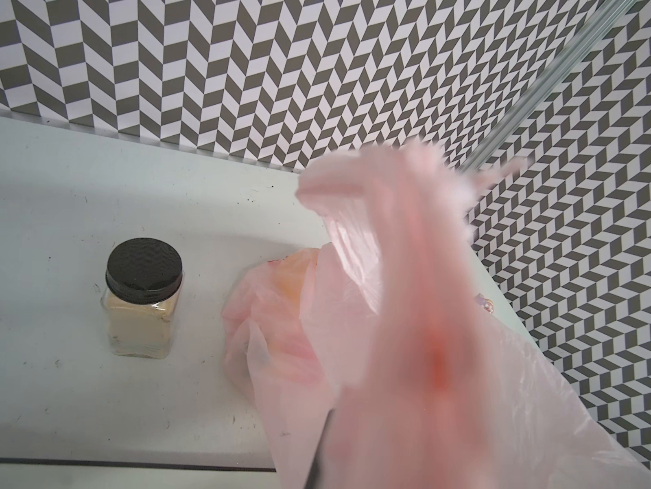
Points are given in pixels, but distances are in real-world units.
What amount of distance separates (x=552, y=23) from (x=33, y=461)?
865 mm

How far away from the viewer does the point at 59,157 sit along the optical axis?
1.082ft

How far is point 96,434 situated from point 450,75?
66.9 centimetres

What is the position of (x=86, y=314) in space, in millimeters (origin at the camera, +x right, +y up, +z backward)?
(-211, -59, -243)

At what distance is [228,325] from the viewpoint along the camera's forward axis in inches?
11.41

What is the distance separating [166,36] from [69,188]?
0.634 ft

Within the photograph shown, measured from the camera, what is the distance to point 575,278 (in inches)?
22.28

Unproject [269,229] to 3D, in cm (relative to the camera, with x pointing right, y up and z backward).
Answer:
(-8.0, 1.8, -40.6)

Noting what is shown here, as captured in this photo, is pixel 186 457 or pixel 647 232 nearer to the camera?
pixel 186 457

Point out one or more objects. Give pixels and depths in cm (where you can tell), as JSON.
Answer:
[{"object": "black-lidded jar", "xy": [143, 296], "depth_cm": 17.9}, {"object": "bag", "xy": [422, 338]}]

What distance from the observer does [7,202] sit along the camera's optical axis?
27.5 centimetres

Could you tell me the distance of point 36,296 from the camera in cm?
23.6

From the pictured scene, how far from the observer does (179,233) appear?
33.5 centimetres

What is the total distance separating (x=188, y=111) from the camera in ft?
1.319

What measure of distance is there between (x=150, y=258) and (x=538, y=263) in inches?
29.61

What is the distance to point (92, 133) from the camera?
376 millimetres

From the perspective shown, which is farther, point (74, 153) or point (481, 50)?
point (481, 50)

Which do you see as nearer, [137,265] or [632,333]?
[137,265]
